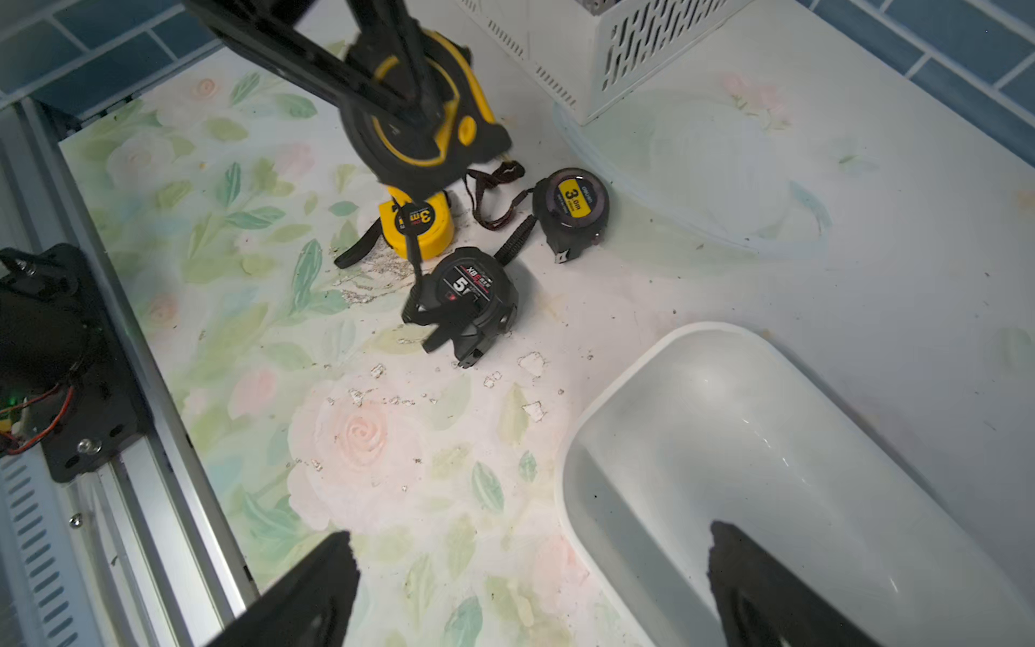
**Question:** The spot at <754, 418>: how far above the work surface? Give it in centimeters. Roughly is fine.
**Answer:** Roughly 0 centimeters.

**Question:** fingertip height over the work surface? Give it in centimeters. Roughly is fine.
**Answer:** Roughly 18 centimeters.

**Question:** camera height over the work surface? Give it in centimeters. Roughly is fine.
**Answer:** Roughly 29 centimeters.

